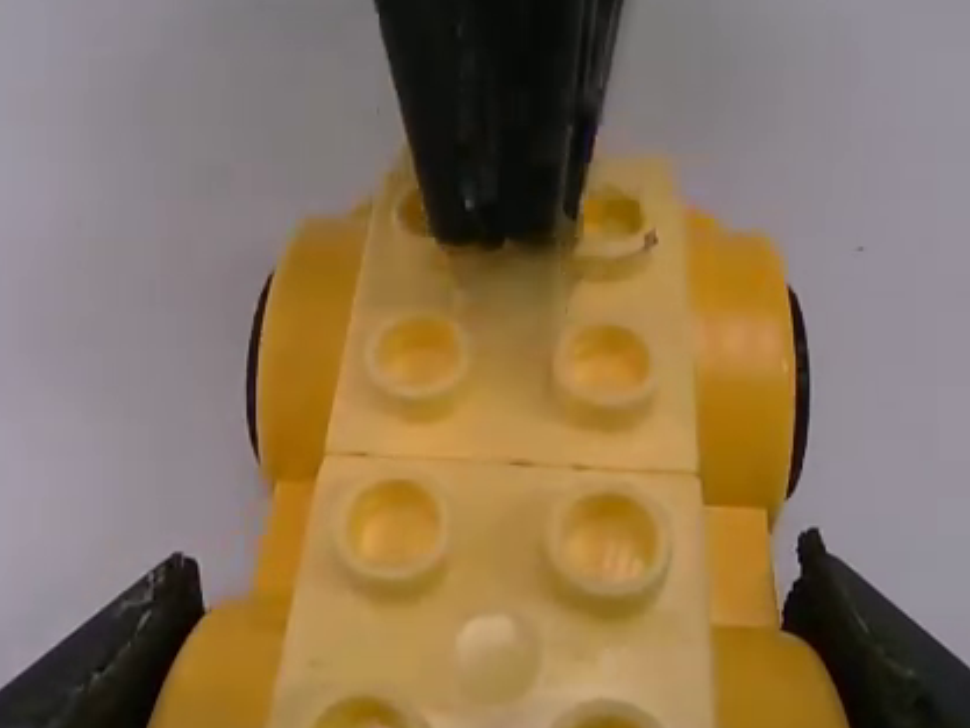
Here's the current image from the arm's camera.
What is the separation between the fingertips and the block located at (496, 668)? roughly 3.0cm
